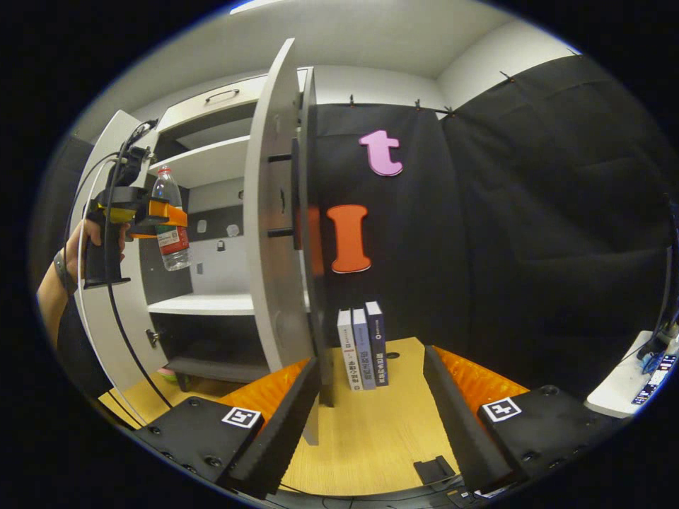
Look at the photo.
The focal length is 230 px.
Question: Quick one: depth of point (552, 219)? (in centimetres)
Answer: approximately 52.5 centimetres

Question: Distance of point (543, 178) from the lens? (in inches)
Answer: approximately 20.9 inches

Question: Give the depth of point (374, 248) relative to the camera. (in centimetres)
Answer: approximately 90.3 centimetres

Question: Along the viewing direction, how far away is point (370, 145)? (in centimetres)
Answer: approximately 91.8 centimetres

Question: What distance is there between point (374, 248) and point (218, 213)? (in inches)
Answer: approximately 25.0 inches

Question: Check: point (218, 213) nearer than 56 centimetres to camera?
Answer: nope

